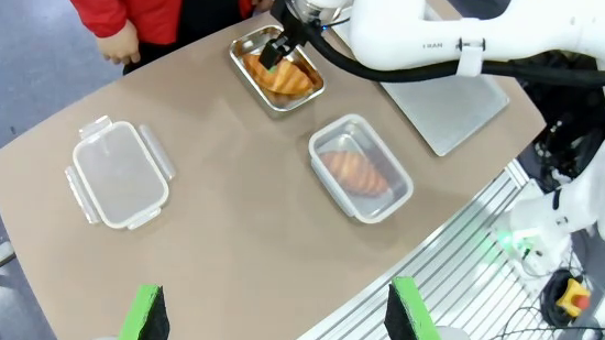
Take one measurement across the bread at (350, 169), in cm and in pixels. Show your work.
Physical size ≈ 11.5 cm
Edges: (333, 152), (376, 195)
Size in pixels = sqrt((376 - 333)^2 + (195 - 152)^2) = 61 px
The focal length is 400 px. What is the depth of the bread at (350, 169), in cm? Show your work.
Depth = focal length * physical size / size in pixels = 400 * 11.5 / 61 = 75.4 cm
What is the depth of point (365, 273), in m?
0.69
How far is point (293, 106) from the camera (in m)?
0.74
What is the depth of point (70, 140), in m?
0.69
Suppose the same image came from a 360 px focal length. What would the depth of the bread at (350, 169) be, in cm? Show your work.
Depth = focal length * physical size / size in pixels = 360 * 11.5 / 61 = 67.9 cm
